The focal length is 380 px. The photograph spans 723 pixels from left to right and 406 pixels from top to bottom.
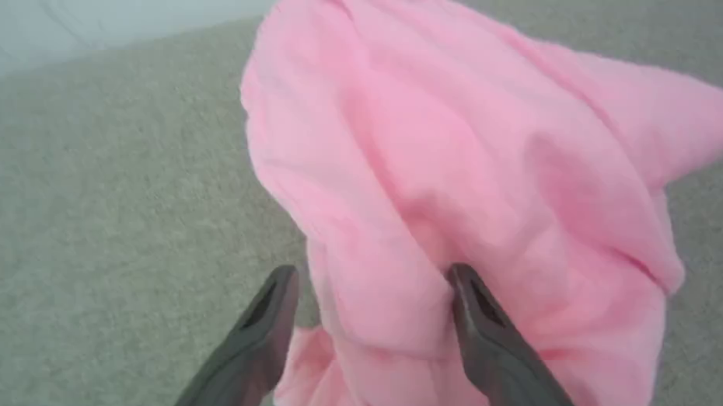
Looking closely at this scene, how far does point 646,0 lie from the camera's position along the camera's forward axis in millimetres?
316

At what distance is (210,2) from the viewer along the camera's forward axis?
0.407 meters

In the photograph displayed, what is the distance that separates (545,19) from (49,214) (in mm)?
338

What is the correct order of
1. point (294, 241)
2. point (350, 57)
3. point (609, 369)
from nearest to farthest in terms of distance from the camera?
point (609, 369) < point (350, 57) < point (294, 241)

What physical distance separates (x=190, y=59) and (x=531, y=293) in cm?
25.7

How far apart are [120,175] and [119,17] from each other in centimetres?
28.0

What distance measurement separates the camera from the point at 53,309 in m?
0.156

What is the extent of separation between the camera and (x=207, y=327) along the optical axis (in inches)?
5.87

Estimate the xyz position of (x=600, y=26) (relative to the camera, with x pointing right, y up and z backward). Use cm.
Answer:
(18.3, 13.6, -28.4)

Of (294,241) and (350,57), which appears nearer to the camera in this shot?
(350,57)

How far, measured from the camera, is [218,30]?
291mm

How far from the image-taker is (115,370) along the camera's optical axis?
0.142 metres

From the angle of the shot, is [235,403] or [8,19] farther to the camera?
[8,19]

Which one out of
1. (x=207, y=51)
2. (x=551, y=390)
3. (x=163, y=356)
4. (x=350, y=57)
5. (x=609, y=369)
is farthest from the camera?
(x=207, y=51)

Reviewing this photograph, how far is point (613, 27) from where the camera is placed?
28.2 centimetres

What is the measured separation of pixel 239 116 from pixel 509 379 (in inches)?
7.76

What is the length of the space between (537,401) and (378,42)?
99mm

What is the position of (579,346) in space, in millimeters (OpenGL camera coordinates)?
(58, -38, -97)

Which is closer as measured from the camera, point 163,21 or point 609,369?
point 609,369

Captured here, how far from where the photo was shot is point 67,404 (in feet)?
0.446

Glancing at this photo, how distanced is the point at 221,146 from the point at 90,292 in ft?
0.291

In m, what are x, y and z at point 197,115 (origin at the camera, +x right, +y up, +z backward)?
(-0.092, 0.049, -0.223)

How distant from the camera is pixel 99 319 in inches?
6.03
